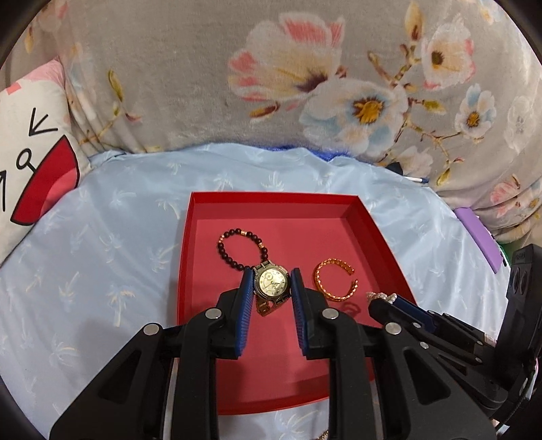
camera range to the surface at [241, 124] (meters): 0.36
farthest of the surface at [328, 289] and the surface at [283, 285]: surface at [328, 289]
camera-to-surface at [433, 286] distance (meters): 0.26
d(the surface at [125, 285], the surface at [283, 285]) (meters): 0.20
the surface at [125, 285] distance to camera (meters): 0.19
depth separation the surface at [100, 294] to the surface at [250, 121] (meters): 0.18
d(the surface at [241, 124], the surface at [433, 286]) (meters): 0.45
